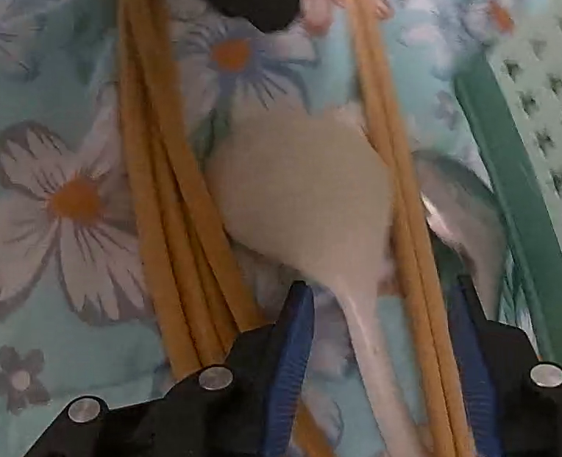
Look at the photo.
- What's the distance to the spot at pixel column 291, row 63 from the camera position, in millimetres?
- It's about 157mm away.
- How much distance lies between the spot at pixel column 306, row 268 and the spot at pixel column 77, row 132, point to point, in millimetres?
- approx 77mm
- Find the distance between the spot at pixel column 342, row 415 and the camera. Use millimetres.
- That's 122mm.
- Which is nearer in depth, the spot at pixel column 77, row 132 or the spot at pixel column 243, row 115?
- The spot at pixel column 77, row 132 is in front.
